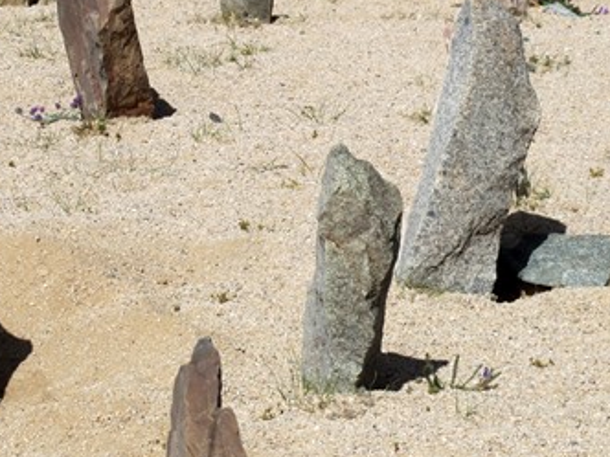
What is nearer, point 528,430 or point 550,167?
point 528,430

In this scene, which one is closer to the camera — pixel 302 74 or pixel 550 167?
pixel 550 167

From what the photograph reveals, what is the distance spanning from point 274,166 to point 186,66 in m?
2.03

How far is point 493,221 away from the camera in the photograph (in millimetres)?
6757

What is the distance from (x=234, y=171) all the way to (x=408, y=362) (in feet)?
8.03

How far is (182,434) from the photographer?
4.69 m

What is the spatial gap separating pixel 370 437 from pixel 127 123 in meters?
4.06

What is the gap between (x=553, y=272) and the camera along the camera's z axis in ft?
22.7

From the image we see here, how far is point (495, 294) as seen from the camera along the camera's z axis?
6925 millimetres

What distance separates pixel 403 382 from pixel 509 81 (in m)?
1.48

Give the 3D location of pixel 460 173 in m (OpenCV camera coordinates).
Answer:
(0.65, -0.23, 6.69)

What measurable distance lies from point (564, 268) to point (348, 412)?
169cm

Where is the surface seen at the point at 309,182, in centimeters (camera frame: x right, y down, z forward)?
(2, -24, 815)

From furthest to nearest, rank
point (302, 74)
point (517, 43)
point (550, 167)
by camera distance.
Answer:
point (302, 74), point (550, 167), point (517, 43)

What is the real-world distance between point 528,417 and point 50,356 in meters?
1.94

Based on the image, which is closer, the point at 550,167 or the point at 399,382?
the point at 399,382

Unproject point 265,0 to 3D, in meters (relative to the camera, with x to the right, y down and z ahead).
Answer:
(-0.28, -1.62, 11.26)

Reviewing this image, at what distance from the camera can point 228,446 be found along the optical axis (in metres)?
4.64

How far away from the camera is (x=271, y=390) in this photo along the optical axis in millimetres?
5874

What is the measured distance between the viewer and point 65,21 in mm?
9249

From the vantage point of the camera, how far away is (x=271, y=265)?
708 cm

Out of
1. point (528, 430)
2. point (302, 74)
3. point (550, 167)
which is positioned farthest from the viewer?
point (302, 74)

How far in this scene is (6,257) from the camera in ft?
22.9
